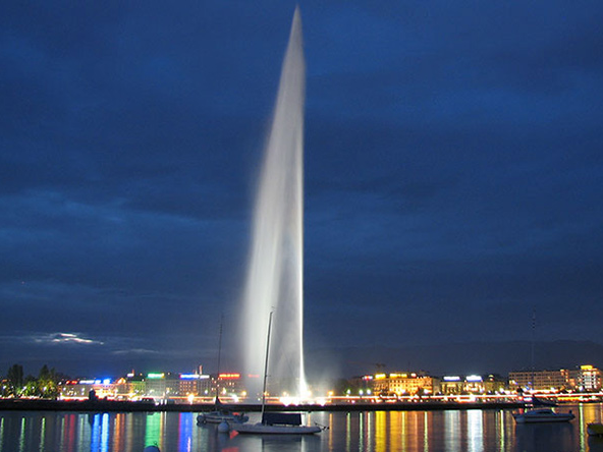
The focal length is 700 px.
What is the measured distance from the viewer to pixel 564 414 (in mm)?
68998

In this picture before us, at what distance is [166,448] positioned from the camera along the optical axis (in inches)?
1499

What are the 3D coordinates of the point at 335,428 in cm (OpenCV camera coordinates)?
(271, 1606, 5540)

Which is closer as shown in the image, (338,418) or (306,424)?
(306,424)

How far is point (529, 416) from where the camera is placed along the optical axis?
65.7 meters

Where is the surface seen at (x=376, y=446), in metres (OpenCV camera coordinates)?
(4.08, 12.05, 38.10)

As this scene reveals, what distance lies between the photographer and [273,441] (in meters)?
42.8

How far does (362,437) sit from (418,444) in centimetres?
620

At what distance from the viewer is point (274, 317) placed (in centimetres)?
6959

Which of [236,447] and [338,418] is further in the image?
[338,418]

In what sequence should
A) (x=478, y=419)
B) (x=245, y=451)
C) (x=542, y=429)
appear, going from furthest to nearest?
1. (x=478, y=419)
2. (x=542, y=429)
3. (x=245, y=451)

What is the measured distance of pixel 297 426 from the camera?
4671 cm

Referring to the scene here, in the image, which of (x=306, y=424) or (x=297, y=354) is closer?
(x=306, y=424)

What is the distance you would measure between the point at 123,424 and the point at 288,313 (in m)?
18.5

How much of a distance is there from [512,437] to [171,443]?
22.7 metres

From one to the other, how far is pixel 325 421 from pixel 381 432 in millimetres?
16086

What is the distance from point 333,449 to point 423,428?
21.3 metres

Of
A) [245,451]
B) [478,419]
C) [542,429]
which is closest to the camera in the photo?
[245,451]

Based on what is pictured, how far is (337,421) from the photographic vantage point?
6564cm

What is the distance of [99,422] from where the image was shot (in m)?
64.0

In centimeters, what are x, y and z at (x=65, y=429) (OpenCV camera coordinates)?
(-1839, 1589, 5480)

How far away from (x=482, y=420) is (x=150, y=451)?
175 feet

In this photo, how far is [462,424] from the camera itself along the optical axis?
63319 mm
